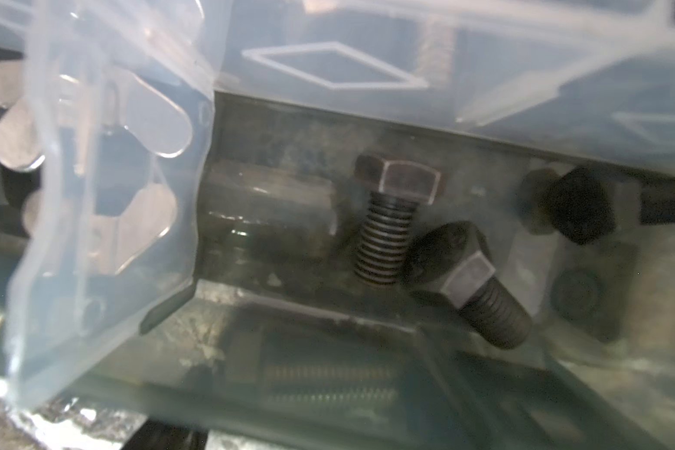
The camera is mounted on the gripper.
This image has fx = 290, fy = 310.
By how much, and which way, is the bolt at pixel <402, 184> off to the side of the gripper?
Options: left 1 inch | right 1 inch
Answer: right 1 inch
